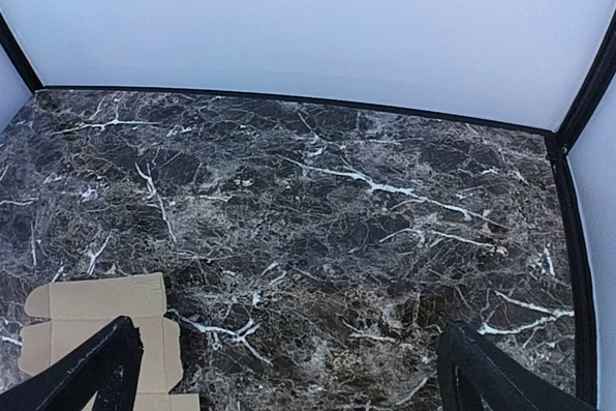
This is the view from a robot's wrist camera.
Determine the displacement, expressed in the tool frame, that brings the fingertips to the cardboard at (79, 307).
left 10.5 inches, down 9.3 inches, forward 7.5 inches
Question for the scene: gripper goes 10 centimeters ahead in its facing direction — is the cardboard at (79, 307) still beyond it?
yes
